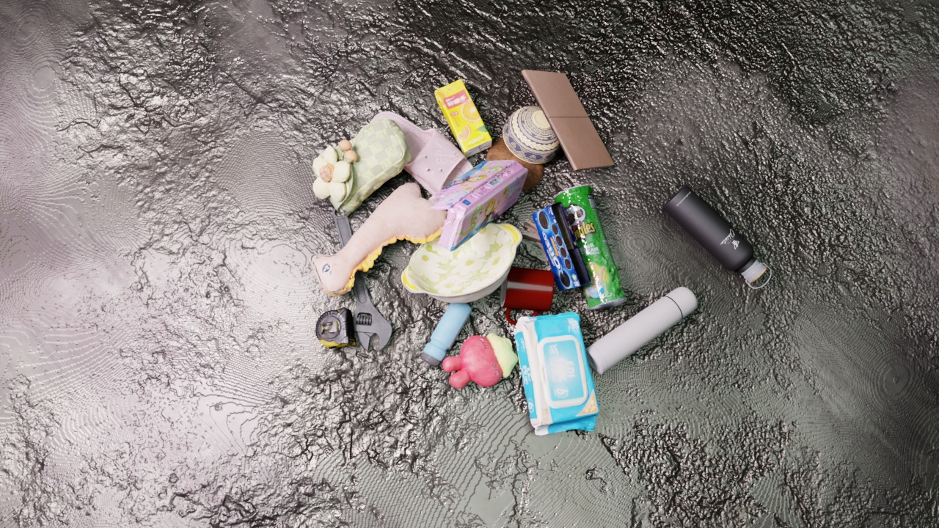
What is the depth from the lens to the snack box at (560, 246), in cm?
118.8
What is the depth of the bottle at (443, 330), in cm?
116.5
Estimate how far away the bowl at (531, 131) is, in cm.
124.4
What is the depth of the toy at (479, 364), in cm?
115.3
